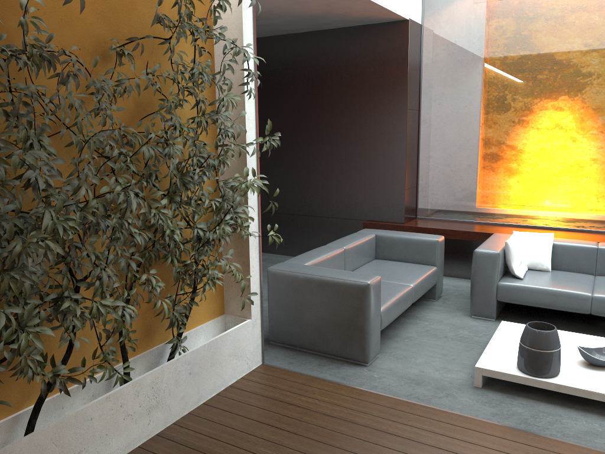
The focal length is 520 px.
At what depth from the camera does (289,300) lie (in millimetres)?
4169

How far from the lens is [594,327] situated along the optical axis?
466cm

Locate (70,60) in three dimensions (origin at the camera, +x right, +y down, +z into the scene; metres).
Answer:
(-1.02, -0.73, 2.30)

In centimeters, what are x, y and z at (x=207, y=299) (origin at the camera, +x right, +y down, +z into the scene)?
(-68, 52, 376)

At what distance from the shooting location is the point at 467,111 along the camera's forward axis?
20.8 feet

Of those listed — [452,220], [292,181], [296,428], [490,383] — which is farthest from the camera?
[292,181]

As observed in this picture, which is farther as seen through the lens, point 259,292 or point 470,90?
point 470,90

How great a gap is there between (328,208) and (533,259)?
108 inches

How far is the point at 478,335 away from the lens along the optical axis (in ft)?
14.8

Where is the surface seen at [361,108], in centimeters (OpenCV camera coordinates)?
(73, -147, 652)

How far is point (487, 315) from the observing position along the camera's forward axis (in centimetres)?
485

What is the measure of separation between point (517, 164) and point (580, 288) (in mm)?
2064

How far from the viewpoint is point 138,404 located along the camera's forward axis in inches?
116

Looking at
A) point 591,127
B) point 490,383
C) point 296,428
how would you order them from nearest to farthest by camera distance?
point 296,428, point 490,383, point 591,127

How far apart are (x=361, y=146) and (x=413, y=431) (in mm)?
4163

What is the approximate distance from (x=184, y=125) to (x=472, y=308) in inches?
126

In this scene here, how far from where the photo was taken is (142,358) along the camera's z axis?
3.24 m

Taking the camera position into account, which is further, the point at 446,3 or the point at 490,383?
the point at 446,3

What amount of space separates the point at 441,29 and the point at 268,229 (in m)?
4.13

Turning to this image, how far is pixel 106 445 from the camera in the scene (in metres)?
2.76

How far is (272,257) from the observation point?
7.38 m

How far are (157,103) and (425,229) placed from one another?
3933 mm

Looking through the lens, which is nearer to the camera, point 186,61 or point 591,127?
point 186,61
